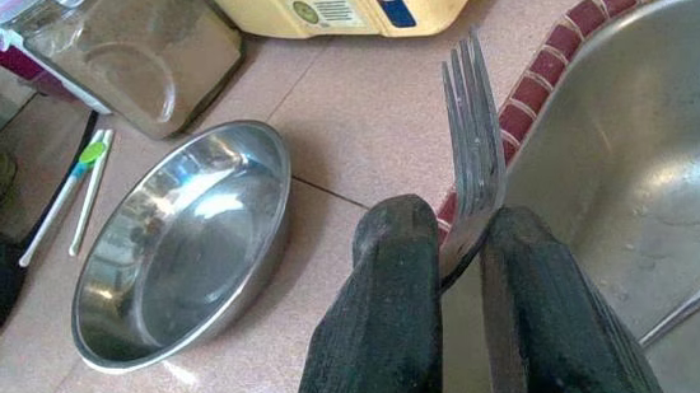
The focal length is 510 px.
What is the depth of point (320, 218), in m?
0.29
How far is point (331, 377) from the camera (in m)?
0.06
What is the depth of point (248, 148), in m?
0.32
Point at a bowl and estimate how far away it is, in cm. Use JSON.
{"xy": [187, 249], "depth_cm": 33.5}
